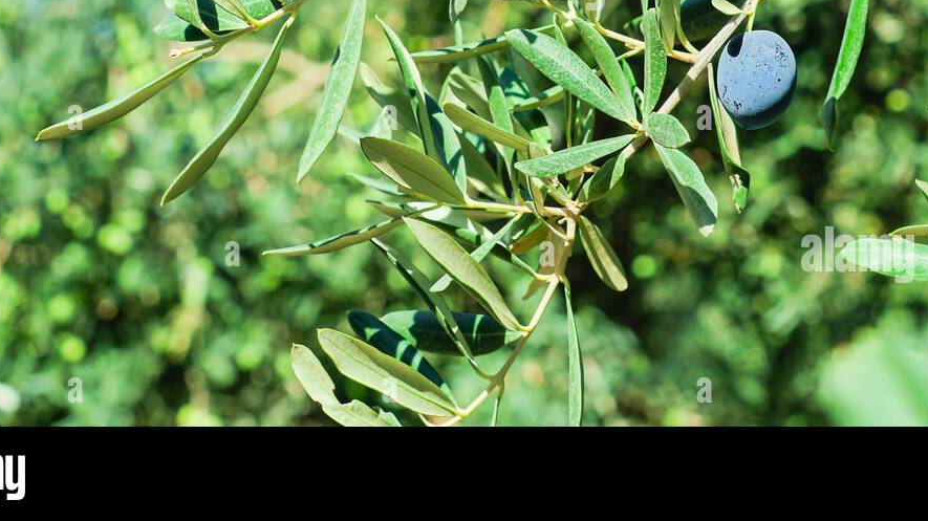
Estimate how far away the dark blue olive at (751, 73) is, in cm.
53.1
